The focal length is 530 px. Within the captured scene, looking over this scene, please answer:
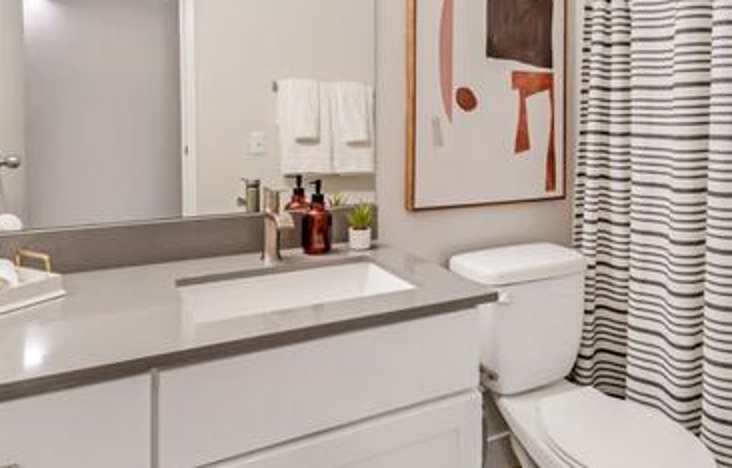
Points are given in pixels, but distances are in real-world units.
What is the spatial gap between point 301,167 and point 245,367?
718 millimetres

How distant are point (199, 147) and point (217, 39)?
295mm

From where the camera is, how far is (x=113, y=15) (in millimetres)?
1282

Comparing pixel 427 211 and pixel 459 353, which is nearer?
pixel 459 353

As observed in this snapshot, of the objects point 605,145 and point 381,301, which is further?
point 605,145

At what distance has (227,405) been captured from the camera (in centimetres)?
97

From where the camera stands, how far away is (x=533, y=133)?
1868 mm

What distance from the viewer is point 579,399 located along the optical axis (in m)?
1.60

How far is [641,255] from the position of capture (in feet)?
5.55

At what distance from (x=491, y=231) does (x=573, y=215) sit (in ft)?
1.29

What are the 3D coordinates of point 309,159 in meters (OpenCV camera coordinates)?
(-0.17, -0.23, 1.55)

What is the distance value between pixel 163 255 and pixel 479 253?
948mm

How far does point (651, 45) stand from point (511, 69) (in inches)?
17.4

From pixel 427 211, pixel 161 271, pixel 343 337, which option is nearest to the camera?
pixel 343 337

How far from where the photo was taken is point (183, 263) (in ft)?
4.69

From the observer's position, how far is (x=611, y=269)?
6.05 feet

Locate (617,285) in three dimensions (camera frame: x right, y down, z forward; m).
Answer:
(0.87, 0.16, 1.84)

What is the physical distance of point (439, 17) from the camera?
5.33ft

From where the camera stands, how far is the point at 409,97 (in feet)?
5.36

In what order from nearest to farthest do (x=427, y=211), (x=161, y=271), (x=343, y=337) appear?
1. (x=343, y=337)
2. (x=161, y=271)
3. (x=427, y=211)

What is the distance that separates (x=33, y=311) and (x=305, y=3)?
3.30 feet

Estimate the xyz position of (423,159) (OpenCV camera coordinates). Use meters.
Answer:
(0.19, -0.25, 1.68)
